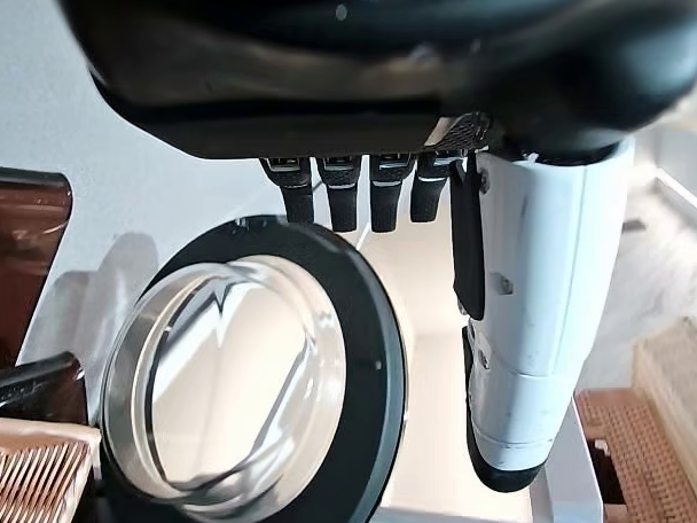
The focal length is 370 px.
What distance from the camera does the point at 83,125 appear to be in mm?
673

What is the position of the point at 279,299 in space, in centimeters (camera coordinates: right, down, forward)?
(-7.1, 3.9, 38.1)

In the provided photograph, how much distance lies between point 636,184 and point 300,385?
1.532 metres

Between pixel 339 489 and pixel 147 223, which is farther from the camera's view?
pixel 147 223

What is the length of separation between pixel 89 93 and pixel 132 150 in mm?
115

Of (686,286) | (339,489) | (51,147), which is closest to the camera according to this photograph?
(339,489)

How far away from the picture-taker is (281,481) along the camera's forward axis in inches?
13.13

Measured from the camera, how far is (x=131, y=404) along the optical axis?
42.7 cm

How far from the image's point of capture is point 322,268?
418 mm

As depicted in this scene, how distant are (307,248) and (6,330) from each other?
0.335 meters

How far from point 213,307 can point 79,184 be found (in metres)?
0.458

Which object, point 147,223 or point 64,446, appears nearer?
point 64,446

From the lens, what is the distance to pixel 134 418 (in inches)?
16.70

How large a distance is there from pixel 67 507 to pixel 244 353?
0.594ft

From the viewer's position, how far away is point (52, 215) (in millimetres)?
360

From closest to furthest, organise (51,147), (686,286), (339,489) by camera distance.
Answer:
(339,489) < (51,147) < (686,286)

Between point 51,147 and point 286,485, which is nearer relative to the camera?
point 286,485

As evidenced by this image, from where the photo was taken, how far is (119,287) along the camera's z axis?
705mm

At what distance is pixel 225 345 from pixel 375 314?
0.156 meters

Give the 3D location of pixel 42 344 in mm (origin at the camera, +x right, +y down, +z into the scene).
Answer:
(-479, 130, 600)

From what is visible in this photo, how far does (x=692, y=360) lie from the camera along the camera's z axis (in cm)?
44.2

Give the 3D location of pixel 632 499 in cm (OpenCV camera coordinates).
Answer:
(33.0, 27.7, 42.0)

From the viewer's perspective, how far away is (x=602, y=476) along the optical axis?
1.456 feet
